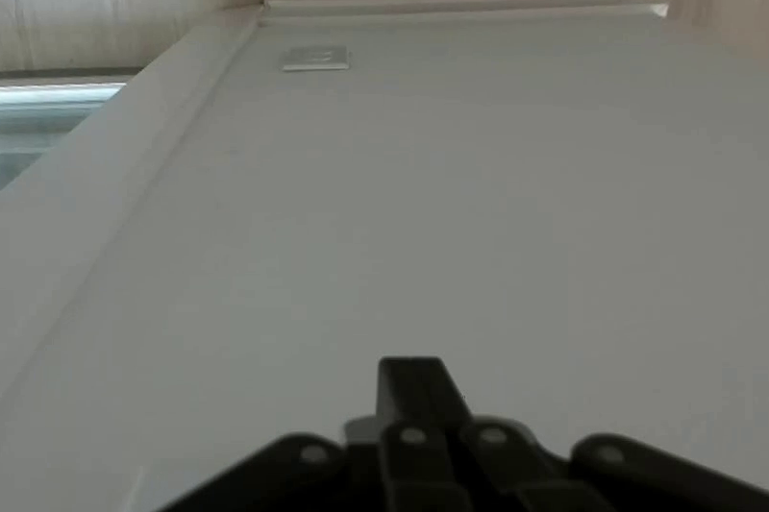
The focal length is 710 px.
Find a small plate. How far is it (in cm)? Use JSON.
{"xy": [315, 59], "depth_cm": 78.0}
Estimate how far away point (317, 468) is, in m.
0.116
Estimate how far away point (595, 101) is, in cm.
59.7
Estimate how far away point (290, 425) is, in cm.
23.7
